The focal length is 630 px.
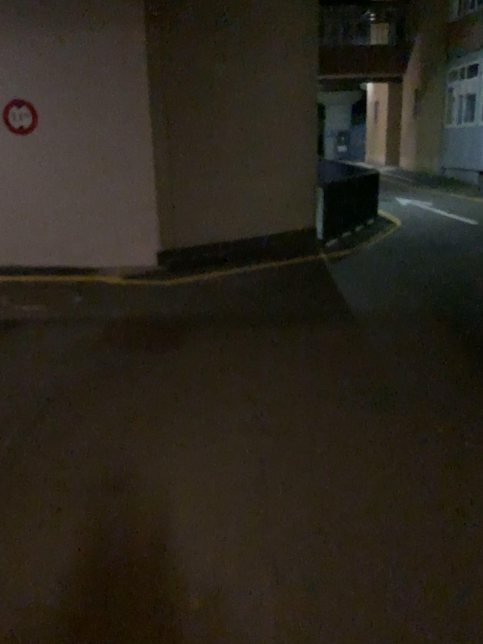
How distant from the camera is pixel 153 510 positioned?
8.64ft

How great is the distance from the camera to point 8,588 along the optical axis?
2.18 metres

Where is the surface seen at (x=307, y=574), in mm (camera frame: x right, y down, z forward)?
(236, 905, 2229)

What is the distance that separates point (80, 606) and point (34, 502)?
75cm

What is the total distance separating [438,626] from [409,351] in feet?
9.05

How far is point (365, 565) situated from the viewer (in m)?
2.27

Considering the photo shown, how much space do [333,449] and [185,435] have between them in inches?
31.3

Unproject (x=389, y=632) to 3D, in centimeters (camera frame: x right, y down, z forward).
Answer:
(46, 98, 195)

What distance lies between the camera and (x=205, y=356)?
458 centimetres

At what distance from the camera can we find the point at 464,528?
8.08ft

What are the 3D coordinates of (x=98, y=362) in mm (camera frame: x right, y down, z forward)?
(-1018, 290, 4453)

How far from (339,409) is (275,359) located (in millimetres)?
955

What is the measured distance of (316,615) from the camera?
2.04 metres

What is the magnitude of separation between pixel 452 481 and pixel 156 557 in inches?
53.6

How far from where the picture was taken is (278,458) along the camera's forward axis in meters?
3.08

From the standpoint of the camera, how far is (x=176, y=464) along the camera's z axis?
3034mm

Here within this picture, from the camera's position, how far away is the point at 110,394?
12.8 feet

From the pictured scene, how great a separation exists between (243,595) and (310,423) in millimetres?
1425
